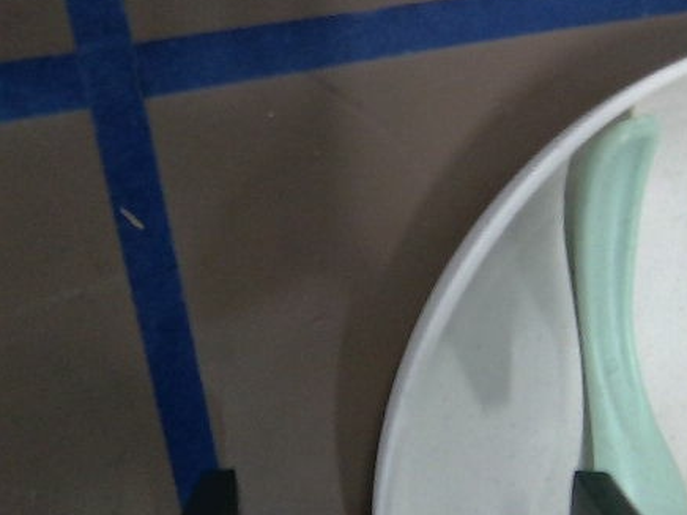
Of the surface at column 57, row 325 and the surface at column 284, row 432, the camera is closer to the surface at column 57, row 325.
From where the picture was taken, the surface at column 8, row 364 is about 140 millimetres away.
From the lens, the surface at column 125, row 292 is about 146 millimetres away.
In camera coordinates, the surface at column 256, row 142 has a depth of 151 millimetres.
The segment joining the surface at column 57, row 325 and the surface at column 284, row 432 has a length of 57 millimetres.
